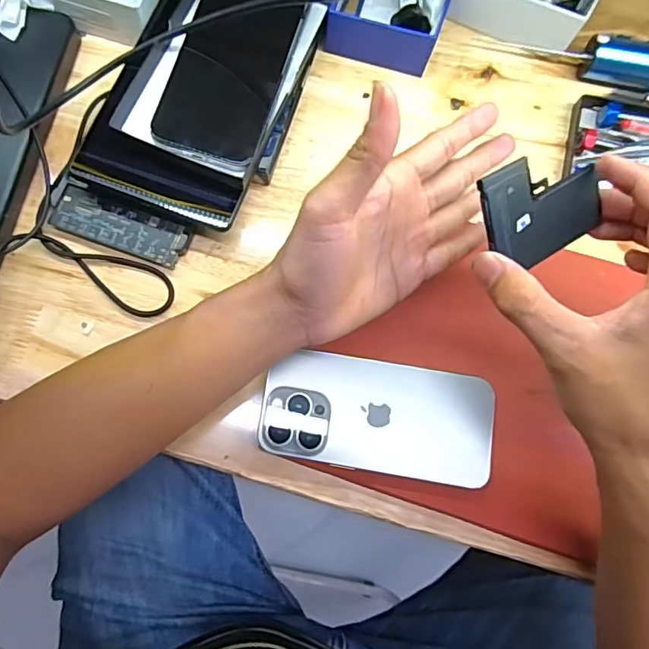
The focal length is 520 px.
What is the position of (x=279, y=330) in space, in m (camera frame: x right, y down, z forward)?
(-0.027, 0.003, 0.281)

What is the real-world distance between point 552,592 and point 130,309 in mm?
428

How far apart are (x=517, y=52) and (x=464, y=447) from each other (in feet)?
1.022

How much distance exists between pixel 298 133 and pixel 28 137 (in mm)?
201

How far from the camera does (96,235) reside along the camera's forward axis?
0.354 metres

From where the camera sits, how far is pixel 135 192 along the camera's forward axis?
14.04 inches

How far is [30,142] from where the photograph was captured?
355 mm

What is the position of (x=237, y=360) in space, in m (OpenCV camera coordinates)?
(-0.050, 0.019, 0.280)

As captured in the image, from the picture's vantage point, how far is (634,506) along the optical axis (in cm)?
26.8

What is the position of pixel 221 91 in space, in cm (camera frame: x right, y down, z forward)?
(-7.5, -16.5, 35.5)

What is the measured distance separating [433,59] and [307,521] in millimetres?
865

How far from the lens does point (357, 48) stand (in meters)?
0.403

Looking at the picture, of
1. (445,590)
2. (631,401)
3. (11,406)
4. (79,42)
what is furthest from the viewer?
(445,590)

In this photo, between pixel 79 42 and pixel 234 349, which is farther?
pixel 79 42

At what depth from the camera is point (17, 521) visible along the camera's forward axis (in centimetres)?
26.8

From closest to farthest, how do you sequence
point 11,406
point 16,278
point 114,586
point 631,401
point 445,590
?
point 631,401, point 11,406, point 16,278, point 114,586, point 445,590

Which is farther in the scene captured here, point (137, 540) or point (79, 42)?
point (137, 540)

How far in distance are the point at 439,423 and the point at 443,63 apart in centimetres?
28.0

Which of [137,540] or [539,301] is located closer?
[539,301]

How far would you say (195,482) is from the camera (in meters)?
0.474

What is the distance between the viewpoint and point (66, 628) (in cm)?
45.5

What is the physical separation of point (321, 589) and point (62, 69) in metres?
0.978

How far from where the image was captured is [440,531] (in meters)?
0.344
